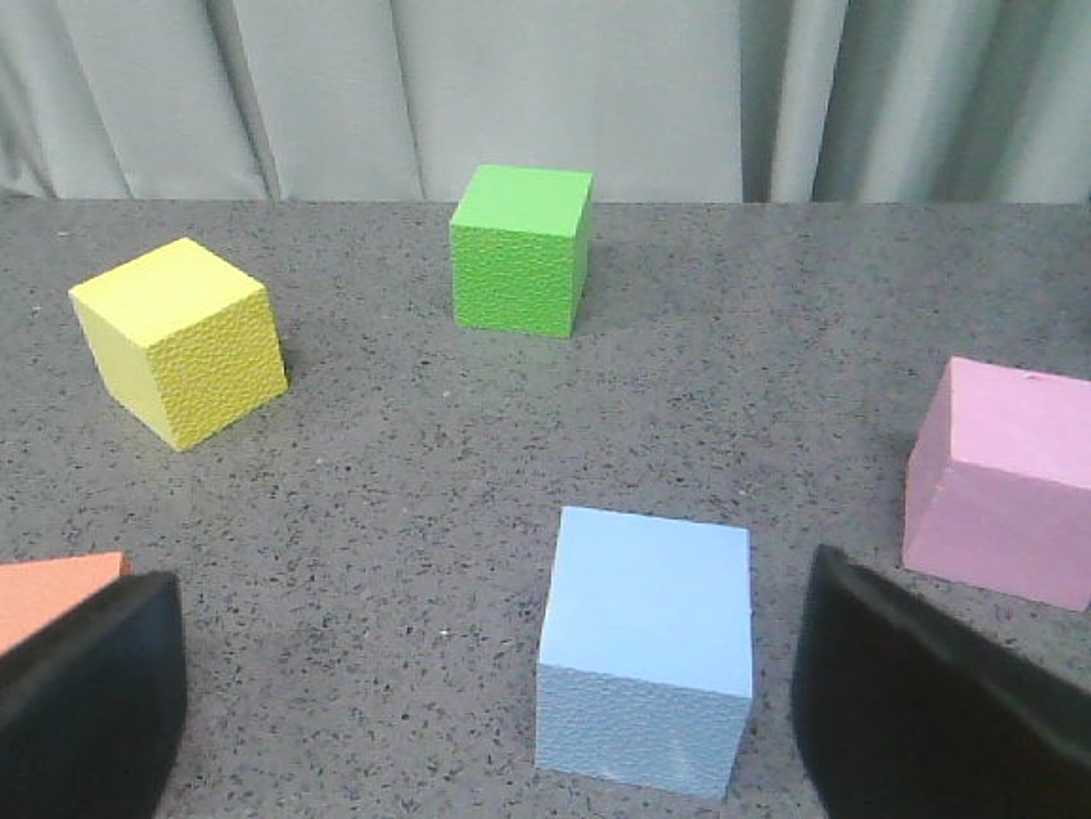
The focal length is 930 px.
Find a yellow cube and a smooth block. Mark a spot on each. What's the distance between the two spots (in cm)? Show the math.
Yellow cube: pixel (178, 327), depth ≈ 38.6 cm
Smooth block: pixel (646, 681), depth ≈ 25.9 cm
Difference across the image ≈ 20.4 cm
Depth difference = 38.6 - 25.9 = 12.7 cm
Distance = √(difference across the image² + depth difference²) = √(20.4² + 12.7²) = 24.0 cm
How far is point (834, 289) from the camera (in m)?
0.500
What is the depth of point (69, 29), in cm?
51.4
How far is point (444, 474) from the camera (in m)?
0.404
